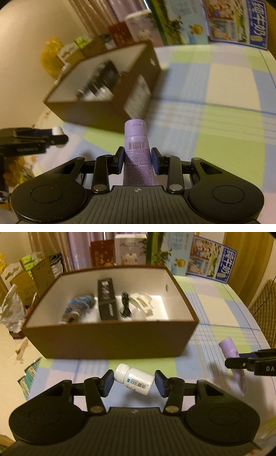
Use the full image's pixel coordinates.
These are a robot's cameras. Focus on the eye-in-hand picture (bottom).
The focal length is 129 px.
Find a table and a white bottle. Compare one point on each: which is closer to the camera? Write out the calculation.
Table: at (215, 304), depth: about 42.7 cm
White bottle: at (135, 378), depth: about 14.0 cm
Comparison: 14.0 < 42.7
Closer: white bottle
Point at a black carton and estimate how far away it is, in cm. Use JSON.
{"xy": [107, 301], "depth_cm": 28.3}
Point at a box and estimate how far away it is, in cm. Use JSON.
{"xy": [110, 339], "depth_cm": 22.0}
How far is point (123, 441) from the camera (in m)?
0.04
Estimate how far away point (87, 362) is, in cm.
27.6
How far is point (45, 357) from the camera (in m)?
0.27
